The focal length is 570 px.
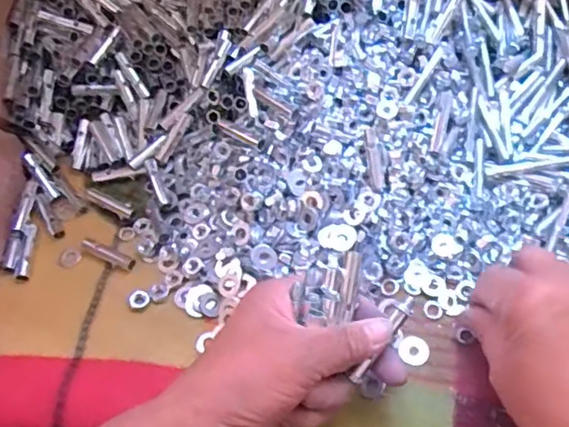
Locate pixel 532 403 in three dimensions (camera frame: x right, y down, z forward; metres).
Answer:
(0.116, 0.089, 0.259)

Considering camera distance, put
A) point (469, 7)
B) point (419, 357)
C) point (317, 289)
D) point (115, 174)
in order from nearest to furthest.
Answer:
point (317, 289) → point (419, 357) → point (469, 7) → point (115, 174)

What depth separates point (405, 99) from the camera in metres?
0.405

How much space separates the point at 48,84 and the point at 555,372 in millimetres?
431

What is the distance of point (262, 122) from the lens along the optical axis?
0.431m

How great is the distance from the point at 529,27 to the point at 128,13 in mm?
333

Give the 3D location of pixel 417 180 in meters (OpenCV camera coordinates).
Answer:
(0.094, -0.023, 0.395)

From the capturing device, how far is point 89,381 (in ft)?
1.238

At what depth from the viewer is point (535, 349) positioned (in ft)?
0.846

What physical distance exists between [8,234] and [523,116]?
39.6 centimetres

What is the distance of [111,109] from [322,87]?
0.193 metres

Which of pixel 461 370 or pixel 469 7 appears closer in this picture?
pixel 461 370

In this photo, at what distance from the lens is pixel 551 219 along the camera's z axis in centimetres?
36.8

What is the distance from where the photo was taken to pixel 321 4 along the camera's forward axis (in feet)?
1.468

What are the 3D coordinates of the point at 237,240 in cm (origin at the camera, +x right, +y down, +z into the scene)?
(-3.4, 2.0, 41.1)

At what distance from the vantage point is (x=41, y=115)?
1.564 feet

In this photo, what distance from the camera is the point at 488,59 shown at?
0.431 metres

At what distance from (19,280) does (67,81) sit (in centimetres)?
16.6

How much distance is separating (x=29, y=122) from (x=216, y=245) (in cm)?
18.9

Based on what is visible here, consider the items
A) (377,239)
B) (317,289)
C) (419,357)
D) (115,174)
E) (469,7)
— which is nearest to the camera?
(317,289)

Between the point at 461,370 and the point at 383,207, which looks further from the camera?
the point at 383,207

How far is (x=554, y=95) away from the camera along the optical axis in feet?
1.366

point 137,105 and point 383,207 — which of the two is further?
point 137,105
